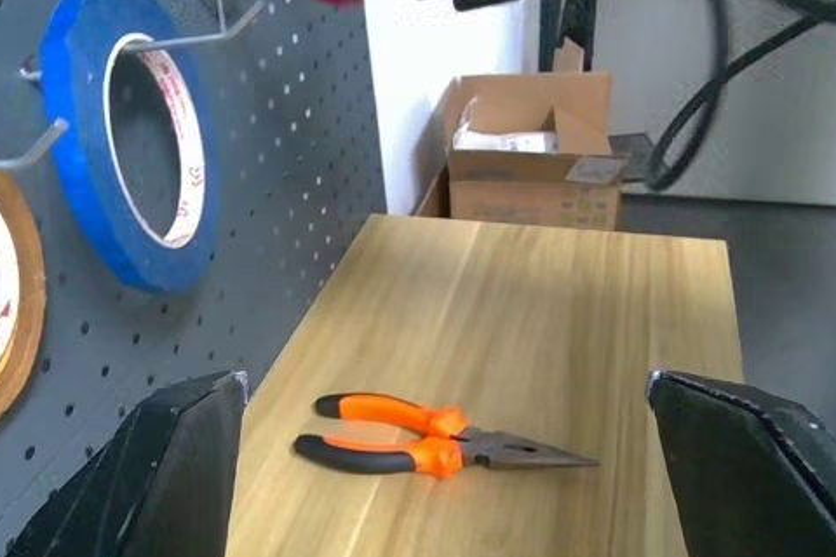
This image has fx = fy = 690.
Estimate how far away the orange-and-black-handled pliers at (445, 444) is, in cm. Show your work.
True size: about 3.9 cm
Edges: (444, 478), (448, 408)
Size in pixels = sqrt((448 - 444)^2 + (478 - 408)^2) = 70 px
Distance from the camera = focal length * true size / size in pixels = 690 * 3.9 / 70 = 38.4 cm
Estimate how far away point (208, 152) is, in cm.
30.2
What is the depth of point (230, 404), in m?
0.100
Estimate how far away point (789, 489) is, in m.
0.071
